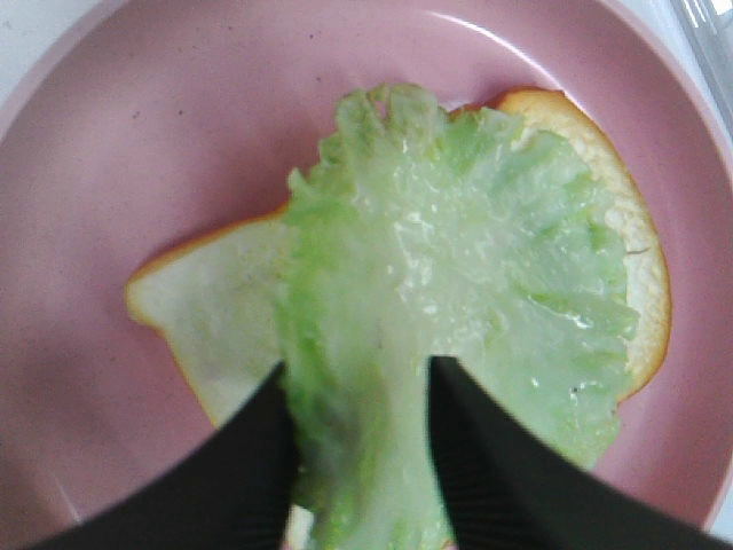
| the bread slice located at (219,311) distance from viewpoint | 5.2 in |
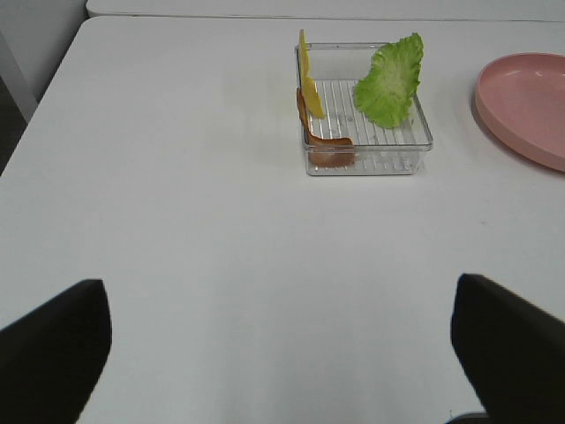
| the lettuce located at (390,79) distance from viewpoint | 20.1 in |
